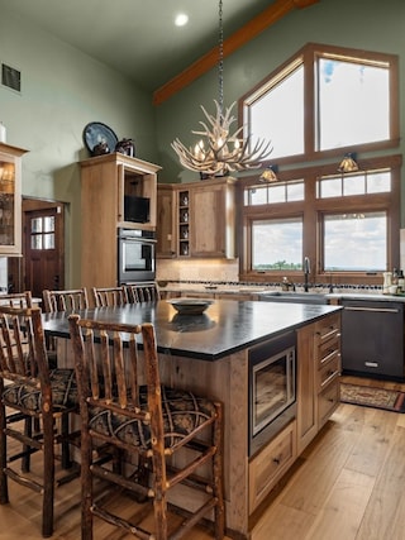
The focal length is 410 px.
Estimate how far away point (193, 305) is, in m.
2.69
